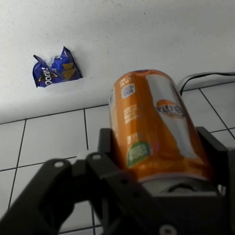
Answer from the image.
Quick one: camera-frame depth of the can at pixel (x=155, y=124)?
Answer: 136 mm
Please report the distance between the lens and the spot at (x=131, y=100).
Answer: 154 mm
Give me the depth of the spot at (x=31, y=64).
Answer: 678 mm
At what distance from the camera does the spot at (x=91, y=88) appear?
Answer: 769 mm
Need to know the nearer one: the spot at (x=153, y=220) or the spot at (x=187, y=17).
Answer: the spot at (x=153, y=220)
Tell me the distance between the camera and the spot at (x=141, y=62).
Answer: 734 mm
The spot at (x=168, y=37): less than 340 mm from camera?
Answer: nope
